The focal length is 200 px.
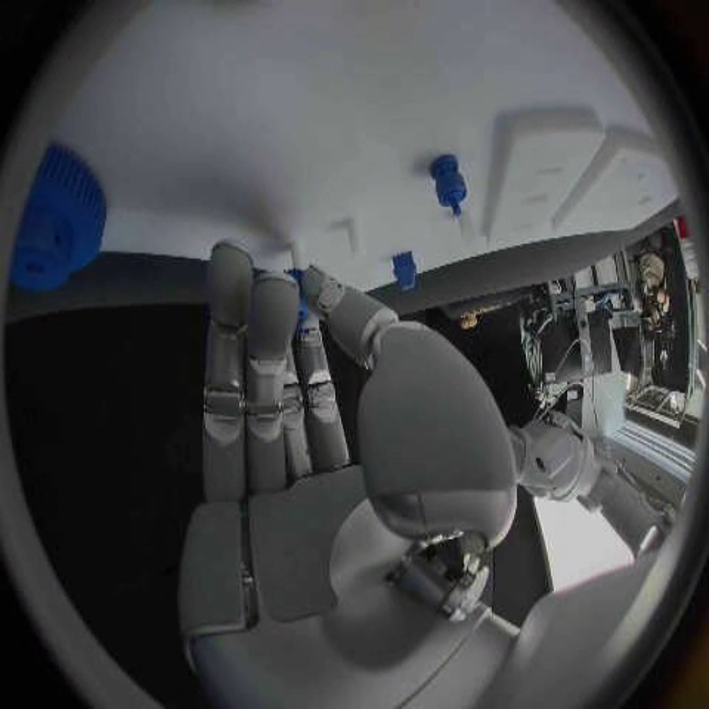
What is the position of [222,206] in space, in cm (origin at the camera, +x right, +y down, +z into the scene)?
(-5.7, -5.4, 7.1)

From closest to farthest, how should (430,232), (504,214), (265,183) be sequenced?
(265,183), (504,214), (430,232)

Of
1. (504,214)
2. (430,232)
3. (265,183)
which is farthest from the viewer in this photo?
(430,232)

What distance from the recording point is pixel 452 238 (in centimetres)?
14.4

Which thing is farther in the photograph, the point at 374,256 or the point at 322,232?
the point at 374,256

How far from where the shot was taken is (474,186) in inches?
3.21

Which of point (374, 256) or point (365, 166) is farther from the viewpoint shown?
point (374, 256)

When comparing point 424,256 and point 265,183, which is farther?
point 424,256

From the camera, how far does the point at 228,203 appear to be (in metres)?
0.071

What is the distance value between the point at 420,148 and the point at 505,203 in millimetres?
68

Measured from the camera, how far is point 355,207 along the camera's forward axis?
97 millimetres

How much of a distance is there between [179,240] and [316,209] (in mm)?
77

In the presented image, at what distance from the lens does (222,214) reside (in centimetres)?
7.6

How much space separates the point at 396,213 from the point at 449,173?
0.044 metres

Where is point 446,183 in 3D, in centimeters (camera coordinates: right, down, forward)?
(4.2, -5.8, 6.7)

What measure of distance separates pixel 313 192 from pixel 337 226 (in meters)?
0.033

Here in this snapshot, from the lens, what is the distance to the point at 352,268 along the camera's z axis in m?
0.181

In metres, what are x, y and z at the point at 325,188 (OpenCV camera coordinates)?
(-0.010, -0.061, 0.079)

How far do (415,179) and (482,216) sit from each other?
0.232ft

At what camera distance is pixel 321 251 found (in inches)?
5.50

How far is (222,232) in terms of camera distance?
0.087 m

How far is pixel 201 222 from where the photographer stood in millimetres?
74

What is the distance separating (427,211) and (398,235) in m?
0.030
